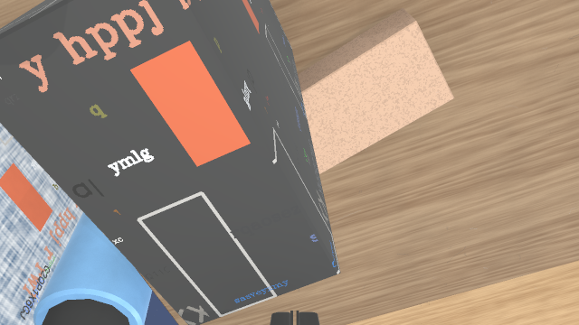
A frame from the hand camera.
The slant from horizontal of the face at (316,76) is 90°.
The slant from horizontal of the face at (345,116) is 0°.
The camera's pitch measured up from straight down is 33°.
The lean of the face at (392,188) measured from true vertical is 90°.
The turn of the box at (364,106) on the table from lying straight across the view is 33°.
